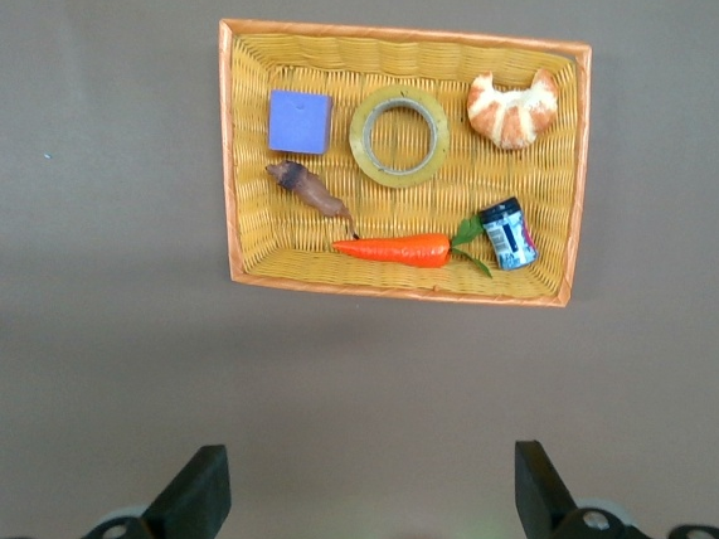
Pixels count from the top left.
<question>In a Ken Burns effect going from the purple block @ (297,113) to the croissant, does the view drift right or left?
[A] left
[B] right</question>
<answer>[B] right</answer>
<question>Is the croissant's pixel x-coordinate greater than half the image width?
[A] no
[B] yes</question>
<answer>[B] yes</answer>
